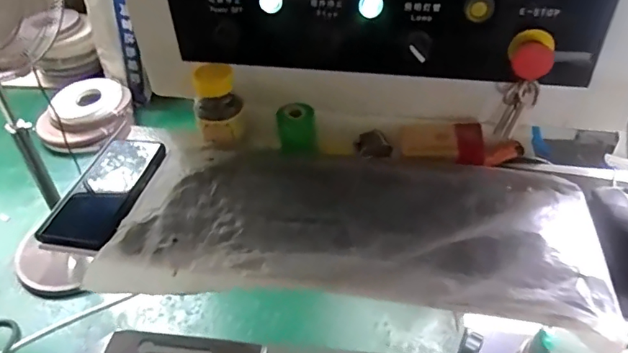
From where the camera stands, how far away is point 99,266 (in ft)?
1.553

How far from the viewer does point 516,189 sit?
0.517 m

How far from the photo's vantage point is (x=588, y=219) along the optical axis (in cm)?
47.9

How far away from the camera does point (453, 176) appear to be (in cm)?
54.0

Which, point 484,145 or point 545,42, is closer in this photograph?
point 545,42

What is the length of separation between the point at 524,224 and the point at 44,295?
1.847m

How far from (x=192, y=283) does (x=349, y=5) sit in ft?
1.073

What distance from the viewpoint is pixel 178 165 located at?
55.9 cm

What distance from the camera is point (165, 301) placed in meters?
1.775

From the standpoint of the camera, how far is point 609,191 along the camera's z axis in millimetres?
509

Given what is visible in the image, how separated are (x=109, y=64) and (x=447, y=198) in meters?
2.600

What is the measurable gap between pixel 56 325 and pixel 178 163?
4.862 ft

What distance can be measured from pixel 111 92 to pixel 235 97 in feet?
7.539

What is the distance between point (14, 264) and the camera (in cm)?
186.8

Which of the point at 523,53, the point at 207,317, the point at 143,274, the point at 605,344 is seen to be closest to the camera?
the point at 605,344

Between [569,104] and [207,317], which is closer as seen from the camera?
[569,104]

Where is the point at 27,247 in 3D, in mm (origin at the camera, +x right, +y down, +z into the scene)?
(-1067, 264, 1861)

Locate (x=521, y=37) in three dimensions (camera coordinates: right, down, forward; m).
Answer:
(0.215, -0.145, 0.519)

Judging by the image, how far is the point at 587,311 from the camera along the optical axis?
1.304 ft

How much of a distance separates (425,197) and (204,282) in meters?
0.239

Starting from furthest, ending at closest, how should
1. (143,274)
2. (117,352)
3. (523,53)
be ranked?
(117,352)
(523,53)
(143,274)

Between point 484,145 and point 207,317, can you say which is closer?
point 484,145

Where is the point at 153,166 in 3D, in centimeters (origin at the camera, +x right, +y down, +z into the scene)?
(-19.1, -1.2, 59.3)
